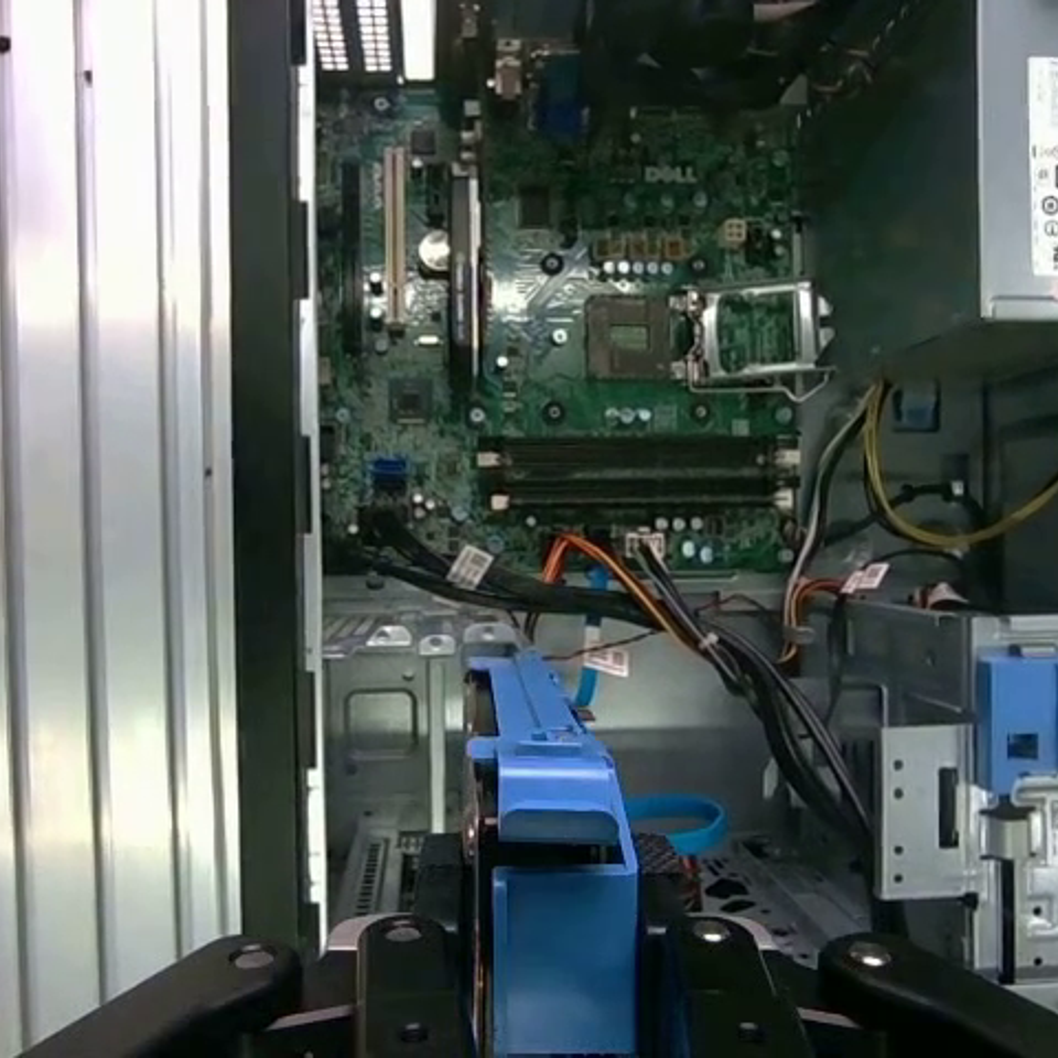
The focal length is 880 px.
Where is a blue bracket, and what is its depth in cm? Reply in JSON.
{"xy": [565, 915], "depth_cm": 12.7}
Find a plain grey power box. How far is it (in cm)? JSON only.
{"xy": [997, 188], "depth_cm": 30.7}
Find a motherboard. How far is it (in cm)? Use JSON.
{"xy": [569, 314], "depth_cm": 43.9}
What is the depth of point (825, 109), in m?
0.422
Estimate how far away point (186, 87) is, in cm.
44.7
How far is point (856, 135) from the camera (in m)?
0.394
